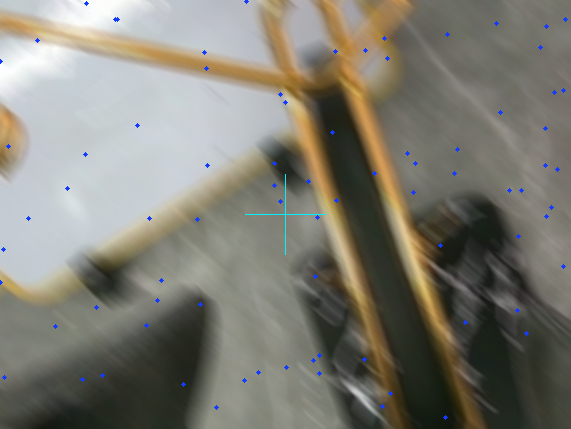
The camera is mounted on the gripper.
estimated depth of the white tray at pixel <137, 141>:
42.2 cm
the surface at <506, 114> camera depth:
42.4 cm
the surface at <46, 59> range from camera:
39.9 cm
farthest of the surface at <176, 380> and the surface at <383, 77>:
The surface at <383, 77>
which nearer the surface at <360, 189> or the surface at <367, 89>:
The surface at <360, 189>
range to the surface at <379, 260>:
15.5 cm
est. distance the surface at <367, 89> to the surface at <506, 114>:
9.7 cm
